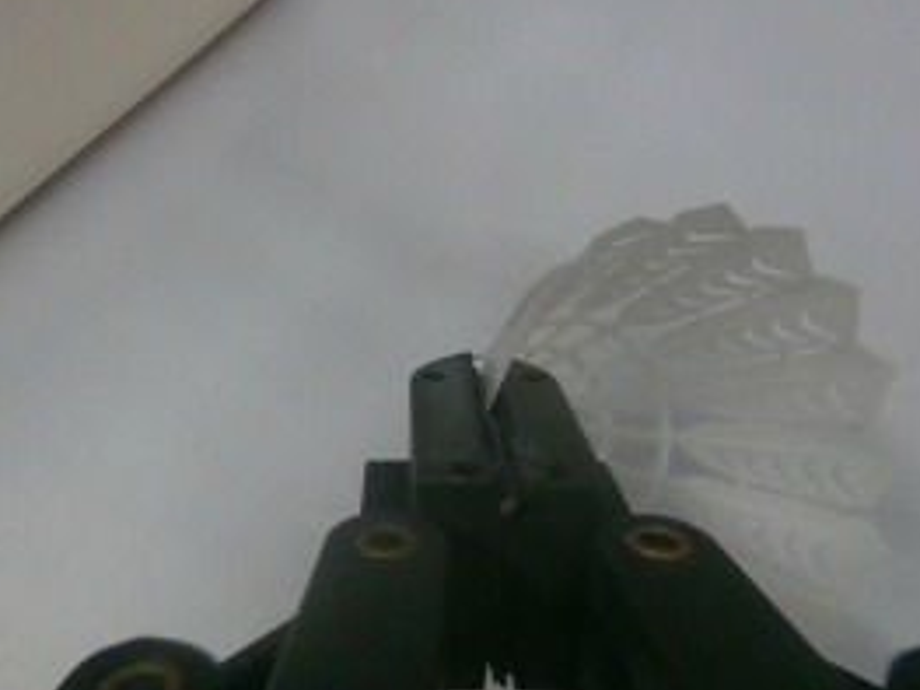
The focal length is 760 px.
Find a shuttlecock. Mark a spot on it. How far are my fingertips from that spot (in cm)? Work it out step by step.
Where the fingertips would meet: at (461, 425), depth ~ 11.2 cm
Shuttlecock: at (729, 397), depth ~ 14.3 cm
Forward = object depth - fingertip depth = 14.3 - 11.2 = 3.1 cm
Right of the fingertips ~ 5.3 cm
Down from the fingertips ~ -0.3 cm
Total distance = sqrt(forward**2 + right**2 + down**2) = sqrt(3.1**2 + 5.3**2 + (-0.3)**2) = 6.1 cm
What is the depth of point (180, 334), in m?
0.186
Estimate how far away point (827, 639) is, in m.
0.134
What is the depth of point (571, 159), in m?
0.200
